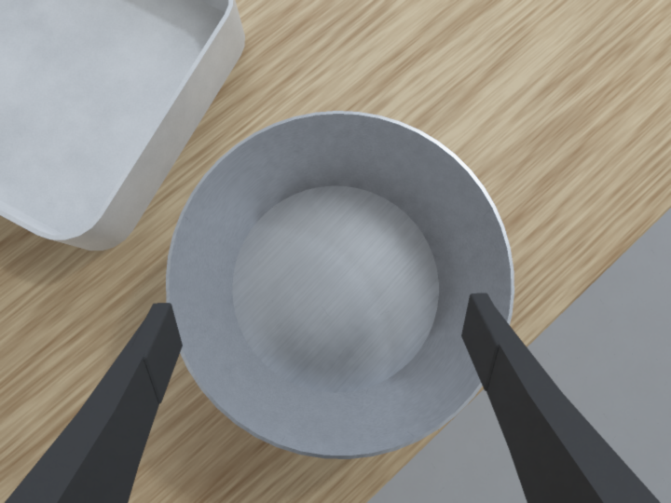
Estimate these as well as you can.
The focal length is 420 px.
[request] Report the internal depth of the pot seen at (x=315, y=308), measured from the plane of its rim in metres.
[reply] 0.071 m
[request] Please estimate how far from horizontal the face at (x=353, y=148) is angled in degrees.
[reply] 81 degrees
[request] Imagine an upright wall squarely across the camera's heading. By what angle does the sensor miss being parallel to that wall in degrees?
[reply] 81 degrees
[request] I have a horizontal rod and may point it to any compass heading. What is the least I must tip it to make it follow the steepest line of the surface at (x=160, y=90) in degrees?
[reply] 0 degrees
